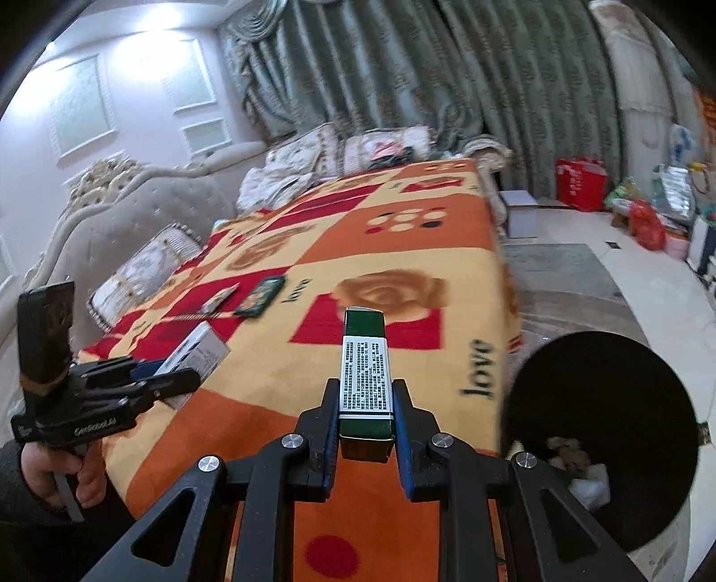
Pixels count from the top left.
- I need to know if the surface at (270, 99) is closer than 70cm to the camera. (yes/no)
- no
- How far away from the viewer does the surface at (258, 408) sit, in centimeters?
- 22.7cm
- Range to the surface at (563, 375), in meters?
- 0.198m
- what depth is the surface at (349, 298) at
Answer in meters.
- 0.324m
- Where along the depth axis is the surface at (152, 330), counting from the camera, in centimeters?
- 46.5cm
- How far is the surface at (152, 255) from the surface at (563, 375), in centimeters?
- 142.9cm
